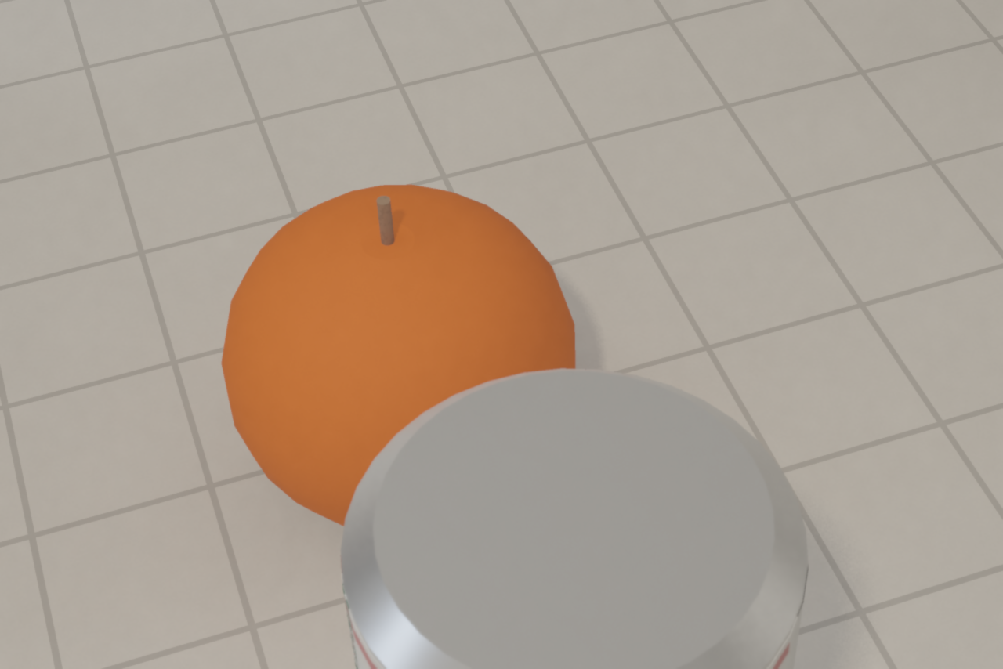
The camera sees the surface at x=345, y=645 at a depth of 35.5 centimetres.
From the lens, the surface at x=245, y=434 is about 35.0 centimetres away.
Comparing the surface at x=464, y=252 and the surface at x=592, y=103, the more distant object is the surface at x=592, y=103.
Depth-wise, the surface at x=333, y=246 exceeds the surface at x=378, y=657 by 14.2 centimetres.
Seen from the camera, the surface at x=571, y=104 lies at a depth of 46.5 centimetres.
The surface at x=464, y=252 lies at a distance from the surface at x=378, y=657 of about 14.9 centimetres.
